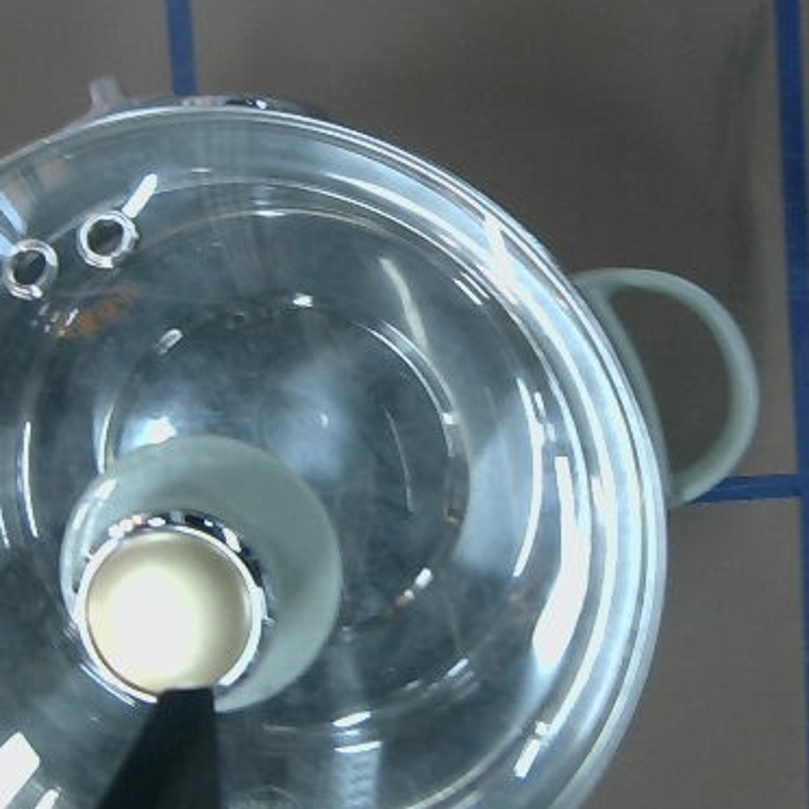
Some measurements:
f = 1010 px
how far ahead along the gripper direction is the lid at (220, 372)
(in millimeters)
187mm.

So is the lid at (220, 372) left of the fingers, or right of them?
Left.

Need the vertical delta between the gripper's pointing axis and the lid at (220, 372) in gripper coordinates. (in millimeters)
Up 28mm.

